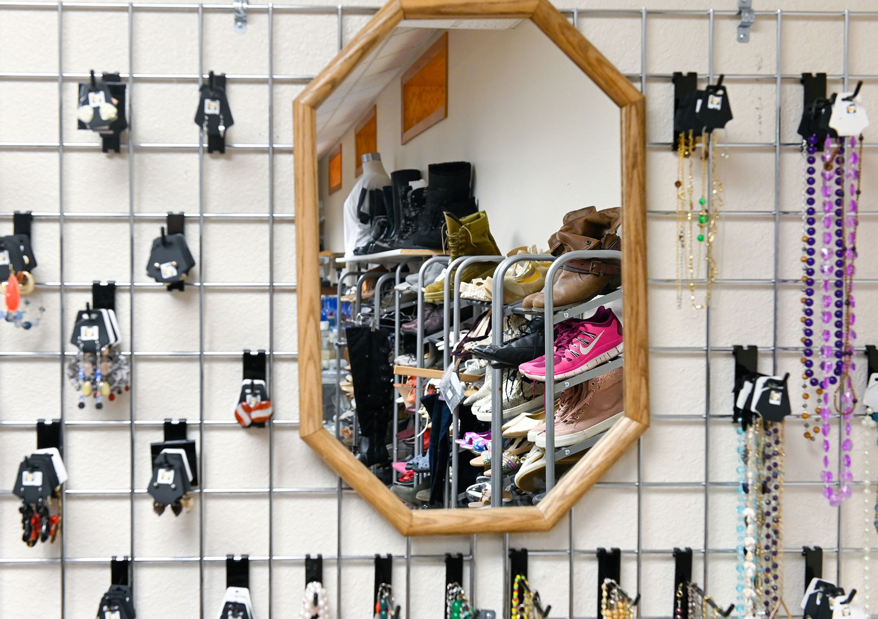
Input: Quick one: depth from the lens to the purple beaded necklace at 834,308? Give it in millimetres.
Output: 1293
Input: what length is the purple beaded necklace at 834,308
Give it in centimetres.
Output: 41.0
